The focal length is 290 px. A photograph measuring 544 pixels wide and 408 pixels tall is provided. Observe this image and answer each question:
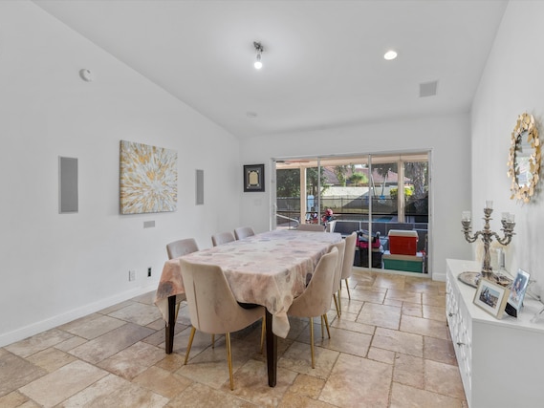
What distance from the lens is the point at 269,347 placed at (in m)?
1.99

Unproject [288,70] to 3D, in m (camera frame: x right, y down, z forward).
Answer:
(0.19, -1.60, 3.49)

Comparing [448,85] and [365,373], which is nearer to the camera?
[365,373]

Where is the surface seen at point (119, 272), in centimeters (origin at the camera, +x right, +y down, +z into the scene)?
(-189, 85, 359)

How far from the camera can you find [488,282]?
1.71 meters

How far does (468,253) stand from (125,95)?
516 cm

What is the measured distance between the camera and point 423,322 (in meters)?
2.98

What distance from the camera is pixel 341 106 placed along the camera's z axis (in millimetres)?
4298

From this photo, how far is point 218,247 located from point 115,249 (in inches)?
59.6

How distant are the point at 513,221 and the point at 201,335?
2667mm

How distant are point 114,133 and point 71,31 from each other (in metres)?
1.08

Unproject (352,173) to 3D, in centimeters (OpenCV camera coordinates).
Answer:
(142, -54, 516)

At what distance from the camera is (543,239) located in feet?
5.65

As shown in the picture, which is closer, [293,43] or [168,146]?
[293,43]

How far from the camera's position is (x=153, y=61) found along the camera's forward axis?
3.52 meters

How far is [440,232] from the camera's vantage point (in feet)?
14.6

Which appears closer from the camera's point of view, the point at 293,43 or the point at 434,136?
the point at 293,43

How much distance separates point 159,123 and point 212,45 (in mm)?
1472

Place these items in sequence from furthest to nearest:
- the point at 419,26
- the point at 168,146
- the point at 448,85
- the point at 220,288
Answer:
the point at 168,146 > the point at 448,85 > the point at 419,26 > the point at 220,288

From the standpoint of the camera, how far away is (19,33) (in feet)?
8.65

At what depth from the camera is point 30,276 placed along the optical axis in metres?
2.73

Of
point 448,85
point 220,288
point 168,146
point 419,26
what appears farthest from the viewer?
point 168,146

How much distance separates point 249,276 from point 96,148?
2.52 m
